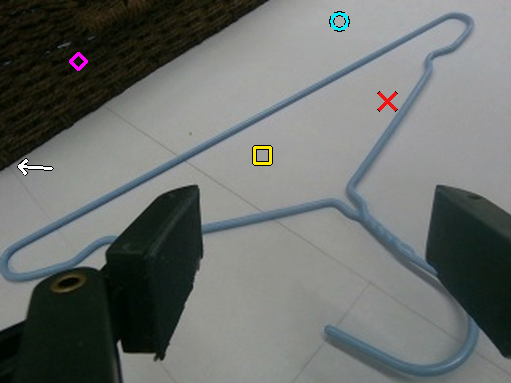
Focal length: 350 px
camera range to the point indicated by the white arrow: 30.0 centimetres
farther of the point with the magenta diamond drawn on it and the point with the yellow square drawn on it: the point with the magenta diamond drawn on it
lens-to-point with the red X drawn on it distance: 24.1 centimetres
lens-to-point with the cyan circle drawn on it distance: 33.0 centimetres
